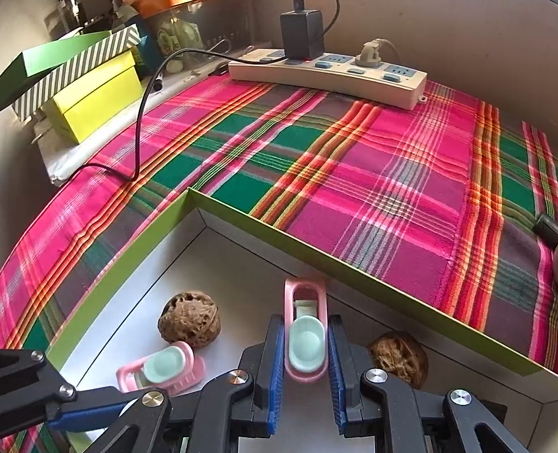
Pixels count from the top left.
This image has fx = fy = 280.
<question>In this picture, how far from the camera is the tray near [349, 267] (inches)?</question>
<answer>4.2</answer>
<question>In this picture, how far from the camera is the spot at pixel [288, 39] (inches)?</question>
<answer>11.2</answer>
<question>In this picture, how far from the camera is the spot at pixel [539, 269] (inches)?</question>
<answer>4.8</answer>
